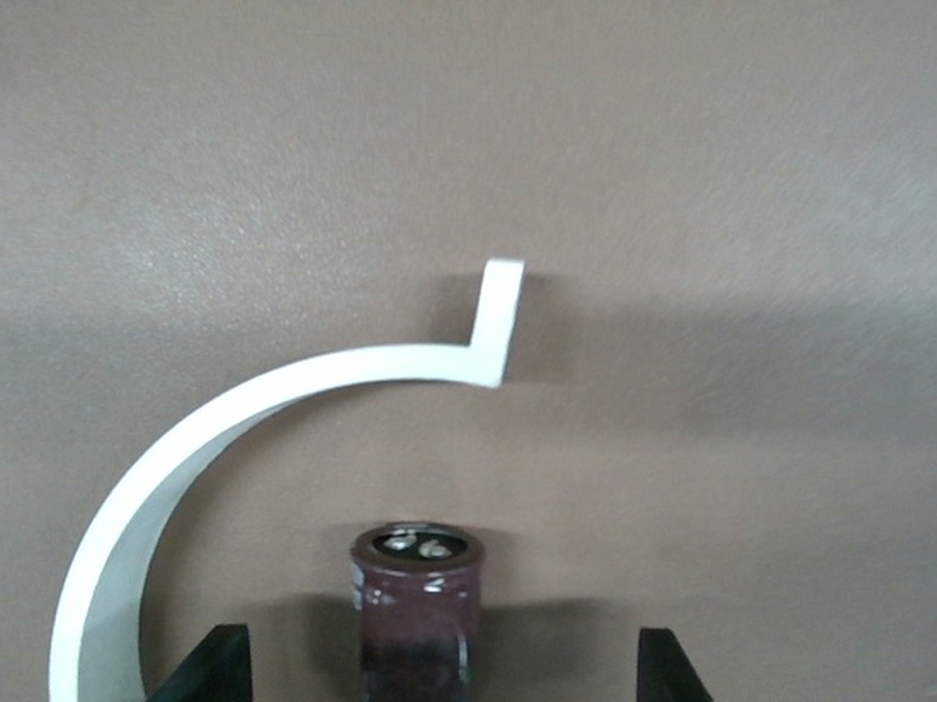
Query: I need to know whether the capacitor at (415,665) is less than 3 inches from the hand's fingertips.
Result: yes
